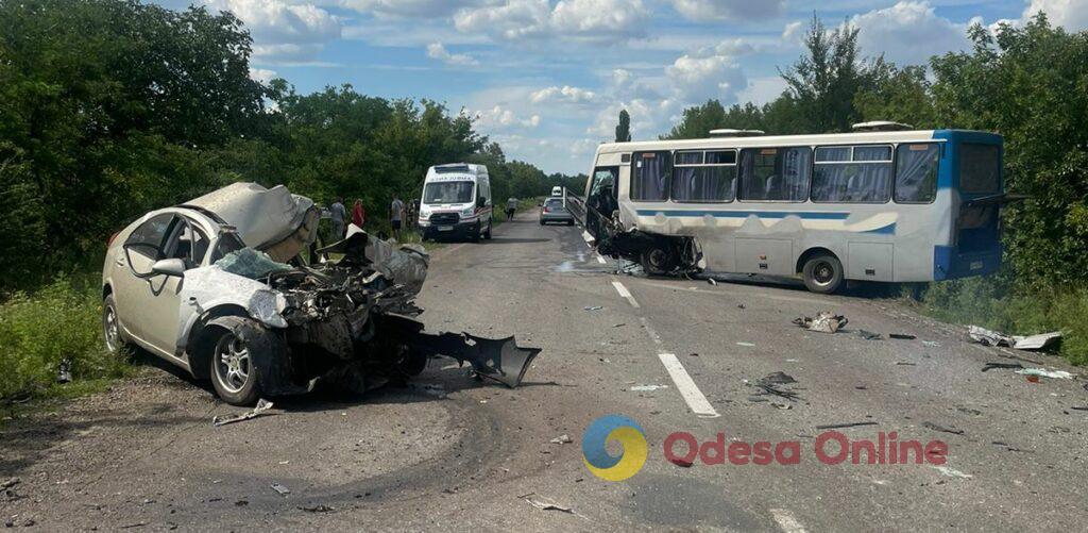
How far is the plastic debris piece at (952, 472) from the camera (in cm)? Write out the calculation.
Opposite edges: (933, 467), (972, 477)
True size: about 25.7 cm
Size in pixels = sqrt((972 - 933)^2 + (477 - 467)^2) = 40 px
Focal length: about 930 px
Distance from the camera = focal length * true size / size in pixels = 930 * 25.7 / 40 = 597.5 cm
